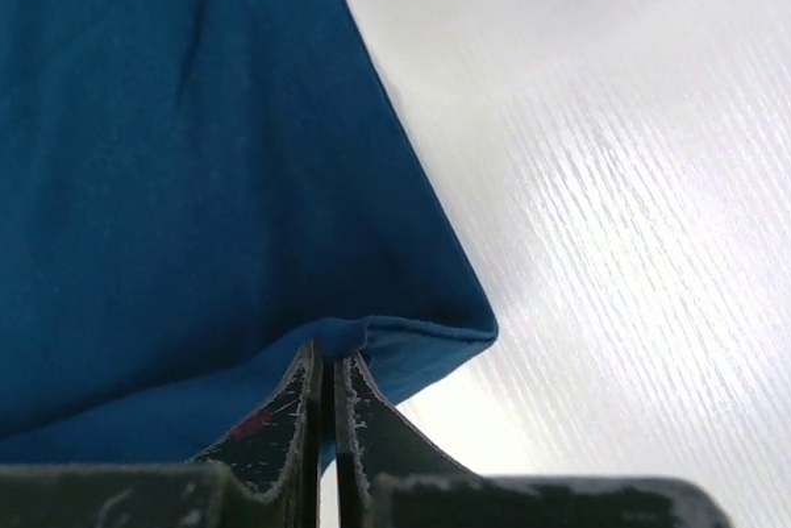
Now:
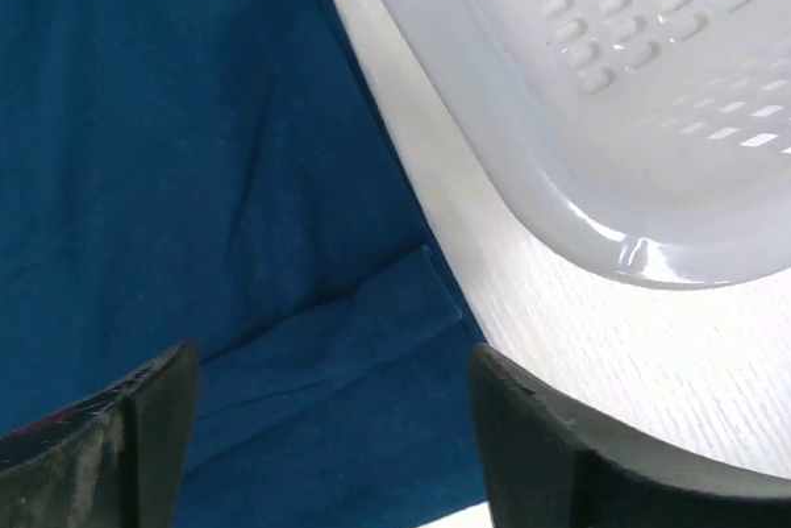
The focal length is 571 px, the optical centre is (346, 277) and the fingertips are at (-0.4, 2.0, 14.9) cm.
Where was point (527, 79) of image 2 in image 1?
out of view
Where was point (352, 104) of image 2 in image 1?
out of view
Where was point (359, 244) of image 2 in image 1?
[306, 85]
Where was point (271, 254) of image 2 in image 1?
[221, 102]
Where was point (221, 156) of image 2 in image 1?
[170, 0]
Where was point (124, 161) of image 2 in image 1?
[77, 15]
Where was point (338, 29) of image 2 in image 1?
out of view
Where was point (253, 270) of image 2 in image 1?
[204, 123]
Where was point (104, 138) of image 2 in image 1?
out of view
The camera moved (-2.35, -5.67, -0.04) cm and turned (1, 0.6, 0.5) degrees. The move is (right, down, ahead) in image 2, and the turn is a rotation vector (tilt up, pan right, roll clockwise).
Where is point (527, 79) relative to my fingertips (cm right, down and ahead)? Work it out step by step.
Same point in image 1: out of view, so can't triangulate
Estimated depth ≈ 19.9 cm
Right of the camera = (x − centre x) × depth ÷ focal length = (527 − 346) × 19.9 ÷ 571 = 6.3 cm
Down from the camera = (y − centre y) × depth ÷ focal length = (79 − 277) × 19.9 ÷ 571 = -6.9 cm
Offset = (right, down, depth) − fingertips = (6.3, -6.9, 19.9) − (-0.4, 2.0, 14.9) = (6.7, -8.9, 5.0) cm
Between the fingers? no
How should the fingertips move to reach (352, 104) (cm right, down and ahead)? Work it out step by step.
Same point in image 1: out of view, so can't triangulate
Estimated depth ≈ 21.3 cm
Right of the camera = (x − centre x) × depth ÷ focal length = (352 − 346) × 21.3 ÷ 571 = 0.2 cm
Down from the camera = (y − centre y) × depth ÷ focal length = (104 − 277) × 21.3 ÷ 571 = -6.5 cm
Offset = (right, down, depth) − fingertips = (0.2, -6.5, 21.3) − (-0.4, 2.0, 14.9) = (0.6, -8.5, 6.4) cm
Between the fingers? no
